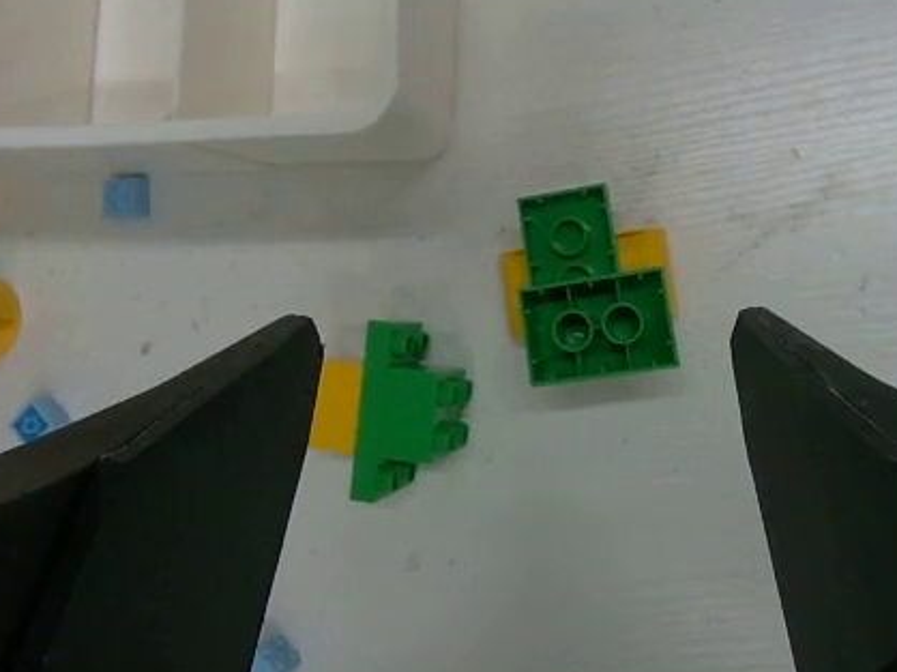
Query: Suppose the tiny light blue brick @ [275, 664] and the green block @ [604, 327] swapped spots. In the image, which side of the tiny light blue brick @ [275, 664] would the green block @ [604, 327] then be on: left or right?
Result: left
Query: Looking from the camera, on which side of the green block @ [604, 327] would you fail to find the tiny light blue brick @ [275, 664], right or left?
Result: right
